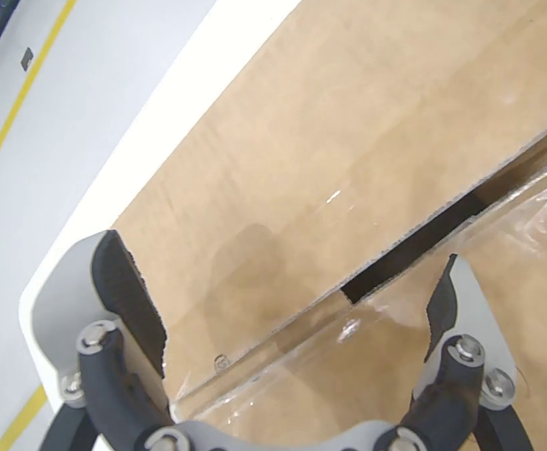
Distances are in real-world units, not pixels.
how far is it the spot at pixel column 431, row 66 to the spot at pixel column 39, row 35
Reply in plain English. In the real scene, the spot at pixel column 431, row 66 and the spot at pixel column 39, row 35 are separated by 2417 millimeters, point to point.
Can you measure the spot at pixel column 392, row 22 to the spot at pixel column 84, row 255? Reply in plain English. The straight-line distance between the spot at pixel column 392, row 22 and the spot at pixel column 84, row 255 is 136 millimeters.
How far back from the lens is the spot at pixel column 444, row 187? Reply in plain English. The spot at pixel column 444, row 187 sits 105 millimeters from the camera.
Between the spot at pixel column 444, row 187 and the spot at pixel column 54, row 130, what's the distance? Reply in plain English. Between the spot at pixel column 444, row 187 and the spot at pixel column 54, row 130, the distance is 2026 millimeters.
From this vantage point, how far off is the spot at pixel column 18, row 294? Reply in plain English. The camera sees the spot at pixel column 18, row 294 at a depth of 1766 millimeters.
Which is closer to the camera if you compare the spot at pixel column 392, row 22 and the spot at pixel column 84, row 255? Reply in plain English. Between the spot at pixel column 392, row 22 and the spot at pixel column 84, row 255, the lens is nearest to the spot at pixel column 84, row 255.
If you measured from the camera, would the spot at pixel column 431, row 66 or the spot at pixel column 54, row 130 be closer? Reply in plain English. Comparing the spot at pixel column 431, row 66 and the spot at pixel column 54, row 130, the smaller distance from the camera belongs to the spot at pixel column 431, row 66.
